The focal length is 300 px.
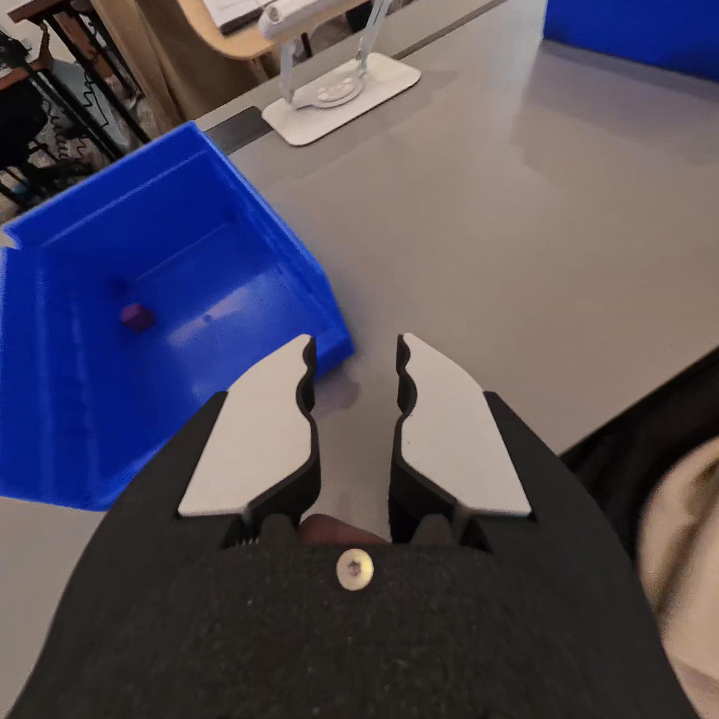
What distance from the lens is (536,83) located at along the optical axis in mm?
382

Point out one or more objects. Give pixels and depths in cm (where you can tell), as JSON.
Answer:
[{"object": "white stand", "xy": [342, 97], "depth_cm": 45.7}, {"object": "blue box", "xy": [272, 252]}, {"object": "grey table", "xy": [486, 252], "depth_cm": 28.1}]

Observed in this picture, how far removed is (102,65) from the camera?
2785 mm

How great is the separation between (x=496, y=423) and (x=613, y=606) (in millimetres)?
40

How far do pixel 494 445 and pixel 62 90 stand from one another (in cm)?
274.6

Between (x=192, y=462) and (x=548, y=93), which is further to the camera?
(x=548, y=93)

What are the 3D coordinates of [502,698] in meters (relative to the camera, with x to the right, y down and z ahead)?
(0.018, 0.042, 0.037)

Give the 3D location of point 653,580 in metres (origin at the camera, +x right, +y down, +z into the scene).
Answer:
(0.233, 0.175, 0.239)

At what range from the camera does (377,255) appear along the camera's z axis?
1.015 ft

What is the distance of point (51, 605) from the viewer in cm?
22.4

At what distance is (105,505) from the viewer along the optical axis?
0.654ft

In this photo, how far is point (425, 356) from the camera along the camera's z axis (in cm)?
11.0

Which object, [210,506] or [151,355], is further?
[151,355]

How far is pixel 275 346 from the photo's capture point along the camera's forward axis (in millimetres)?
285

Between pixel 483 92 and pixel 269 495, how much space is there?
1.781ft

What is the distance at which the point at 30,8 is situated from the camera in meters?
1.33

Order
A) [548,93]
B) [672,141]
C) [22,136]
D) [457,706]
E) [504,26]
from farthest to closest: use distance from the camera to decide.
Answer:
[22,136] > [504,26] > [548,93] > [672,141] > [457,706]

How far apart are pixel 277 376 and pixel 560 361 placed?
0.704 ft
